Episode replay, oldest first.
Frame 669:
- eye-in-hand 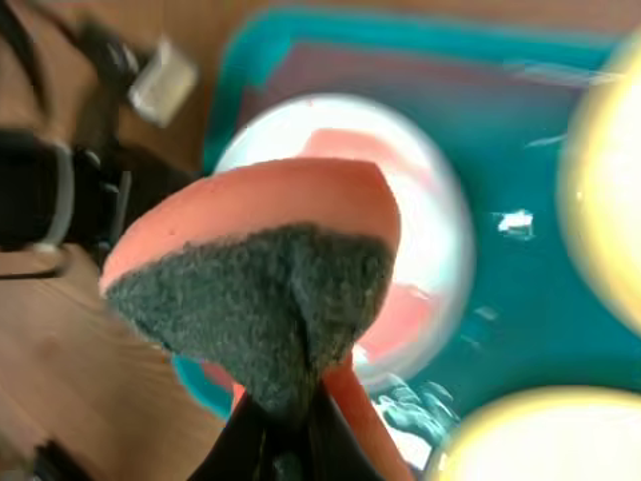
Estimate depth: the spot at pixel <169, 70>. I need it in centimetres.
24.9 centimeters.
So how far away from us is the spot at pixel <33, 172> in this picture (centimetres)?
20.6 centimeters.
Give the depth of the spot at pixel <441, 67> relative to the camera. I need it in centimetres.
26.1 centimeters.
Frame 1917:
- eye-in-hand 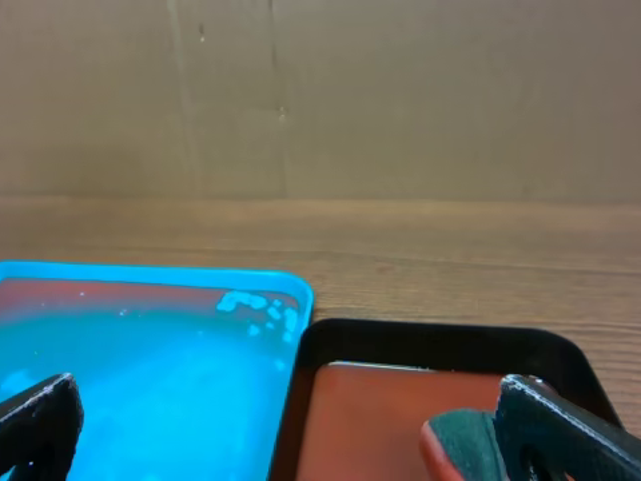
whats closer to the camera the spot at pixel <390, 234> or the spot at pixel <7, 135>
The spot at pixel <390, 234>.
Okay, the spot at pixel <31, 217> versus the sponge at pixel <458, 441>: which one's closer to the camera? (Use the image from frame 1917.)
The sponge at pixel <458, 441>.
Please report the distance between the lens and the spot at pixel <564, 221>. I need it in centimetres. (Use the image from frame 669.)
24.1 centimeters.
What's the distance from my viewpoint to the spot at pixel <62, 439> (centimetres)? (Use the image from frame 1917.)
8.4 centimeters.
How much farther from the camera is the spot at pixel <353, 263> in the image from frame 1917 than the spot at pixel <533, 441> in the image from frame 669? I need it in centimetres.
22.4 centimeters.
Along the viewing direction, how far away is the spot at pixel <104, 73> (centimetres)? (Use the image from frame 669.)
23.4 centimeters.
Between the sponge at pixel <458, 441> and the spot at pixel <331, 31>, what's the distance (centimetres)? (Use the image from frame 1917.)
48.1 centimeters.
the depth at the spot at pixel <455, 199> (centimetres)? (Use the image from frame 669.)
26.4 centimeters.
